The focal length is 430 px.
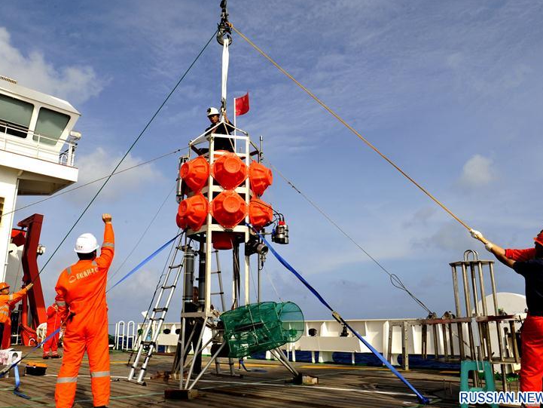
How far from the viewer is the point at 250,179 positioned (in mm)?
9180

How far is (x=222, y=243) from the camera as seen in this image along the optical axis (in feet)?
30.1

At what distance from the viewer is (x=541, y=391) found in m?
5.17

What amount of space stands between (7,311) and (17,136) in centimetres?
997

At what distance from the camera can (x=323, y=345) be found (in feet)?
49.7

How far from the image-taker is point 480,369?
21.3ft

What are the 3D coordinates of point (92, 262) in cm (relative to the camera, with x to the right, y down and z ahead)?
(-252, 82, 602)

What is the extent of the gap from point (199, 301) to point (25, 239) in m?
15.0

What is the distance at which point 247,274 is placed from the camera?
8.97 meters

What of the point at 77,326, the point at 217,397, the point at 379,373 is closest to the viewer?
the point at 77,326

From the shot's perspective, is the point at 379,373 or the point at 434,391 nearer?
the point at 434,391

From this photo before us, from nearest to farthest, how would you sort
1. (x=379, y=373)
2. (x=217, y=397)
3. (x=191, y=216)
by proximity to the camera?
(x=217, y=397)
(x=191, y=216)
(x=379, y=373)

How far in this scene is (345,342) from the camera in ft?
47.0

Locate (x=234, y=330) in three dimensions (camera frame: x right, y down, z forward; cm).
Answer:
(-65, 223, 762)

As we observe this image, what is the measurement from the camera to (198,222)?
8.71 metres

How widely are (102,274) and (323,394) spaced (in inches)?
163

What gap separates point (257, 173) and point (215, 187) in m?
1.02

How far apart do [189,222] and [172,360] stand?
836cm

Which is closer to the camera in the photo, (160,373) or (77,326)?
(77,326)

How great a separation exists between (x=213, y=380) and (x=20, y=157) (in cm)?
1315

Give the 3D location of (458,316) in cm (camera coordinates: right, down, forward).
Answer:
(299, 180, 704)

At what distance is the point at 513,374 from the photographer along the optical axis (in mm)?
9960
